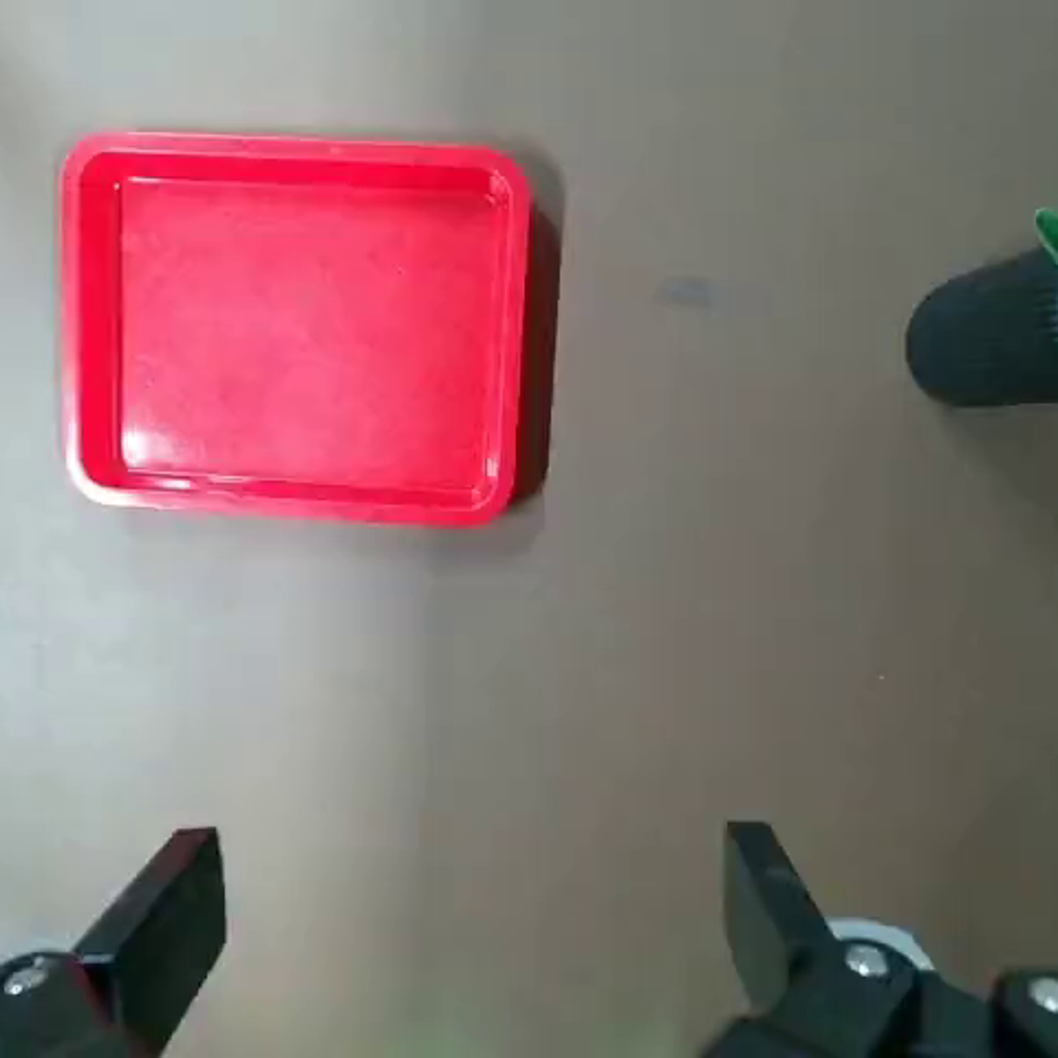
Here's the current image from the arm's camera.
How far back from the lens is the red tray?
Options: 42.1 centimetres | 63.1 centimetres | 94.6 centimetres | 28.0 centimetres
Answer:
63.1 centimetres
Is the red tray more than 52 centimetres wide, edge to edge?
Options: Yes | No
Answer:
No
